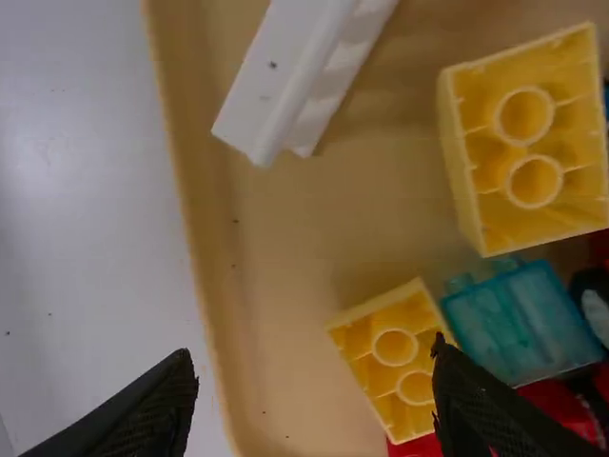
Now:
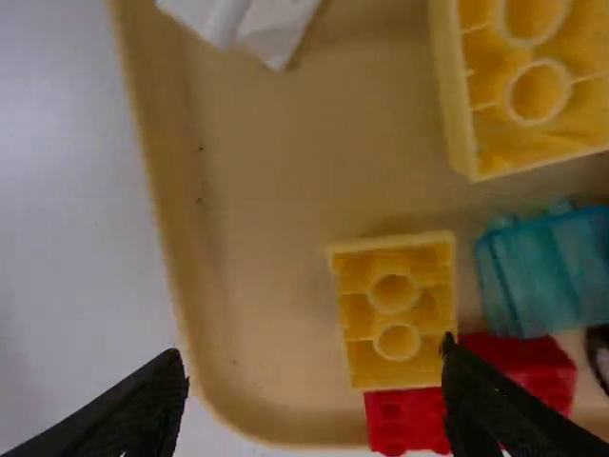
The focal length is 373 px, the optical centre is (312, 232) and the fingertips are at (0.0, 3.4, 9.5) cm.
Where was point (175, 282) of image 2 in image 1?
[213, 344]
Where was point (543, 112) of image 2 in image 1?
[541, 198]
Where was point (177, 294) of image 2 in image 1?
[215, 357]
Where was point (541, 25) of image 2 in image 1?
[534, 128]
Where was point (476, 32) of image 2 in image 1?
[477, 133]
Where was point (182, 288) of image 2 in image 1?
[219, 352]
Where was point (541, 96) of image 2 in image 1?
[538, 184]
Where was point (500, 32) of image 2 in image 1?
[498, 134]
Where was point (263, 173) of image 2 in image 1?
[290, 244]
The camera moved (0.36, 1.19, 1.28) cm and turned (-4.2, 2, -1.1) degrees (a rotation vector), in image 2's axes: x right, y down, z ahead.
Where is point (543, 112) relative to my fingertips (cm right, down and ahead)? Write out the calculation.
Same point in image 1: (541, 198)
Lens distortion: small
Corrected for the turn = (541, 198) rotated by (4.2, -2, 1.1) degrees = (526, 175)
Parallax in y = 175 - 112 = 63 px
Pixels from centre = 175 - 232 = -57 px
Depth = (focal length × move down - pixels from centre × move ahead) / parallax = (373 × 1.19 - (-57) × 1.28) / 63 = (443.87 - (-72.96)) / 63 = 516.83 / 63 = 8.2 cm
Right of the camera = (x - centre x) × depth / focal length = (543 - 312) × 8.2 / 373 = 5.1 cm
Down from the camera = (y - centre y) × depth / focal length = (112 - 232) × 8.2 / 373 = -2.6 cm
Offset = (right, down, depth) - fingertips = (5.1, -2.6, 8.2) - (0.0, 3.4, 9.5) = (5.1, -6.0, -1.3) cm
Would the fingertips close on that exact spot? no
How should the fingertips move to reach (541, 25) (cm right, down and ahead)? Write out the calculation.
Same point in image 1: (534, 128)
Lens distortion: small
Corrected for the turn = (534, 128) rotated by (4.2, -2, 1.1) degrees = (524, 105)
Parallax in y = 105 - 25 = 80 px
Pixels from centre = 105 - 232 = -127 px
Depth = (focal length × move down - pixels from centre × move ahead) / parallax = (373 × 1.19 - (-127) × 1.28) / 80 = (443.87 - (-162.56)) / 80 = 606.43 / 80 = 7.6 cm
Right of the camera = (x - centre x) × depth / focal length = (541 - 312) × 7.6 / 373 = 4.7 cm
Down from the camera = (y - centre y) × depth / focal length = (25 - 232) × 7.6 / 373 = -4.2 cm
Offset = (right, down, depth) - fingertips = (4.7, -4.2, 7.6) - (0.0, 3.4, 9.5) = (4.7, -7.6, -1.9) cm
Would the fingertips close on that exact spot? no
